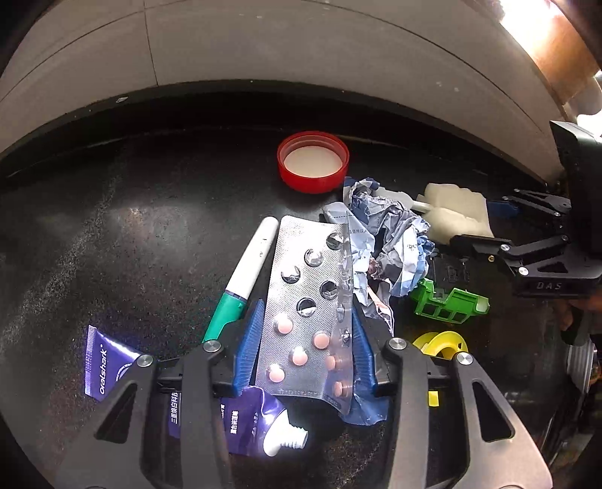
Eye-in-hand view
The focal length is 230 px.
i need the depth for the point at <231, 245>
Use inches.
5.6 in
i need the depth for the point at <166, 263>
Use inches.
5.0 in
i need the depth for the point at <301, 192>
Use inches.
6.4 in
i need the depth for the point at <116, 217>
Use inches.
5.1 in
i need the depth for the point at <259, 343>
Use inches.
4.3 in
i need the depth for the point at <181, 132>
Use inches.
6.4 in
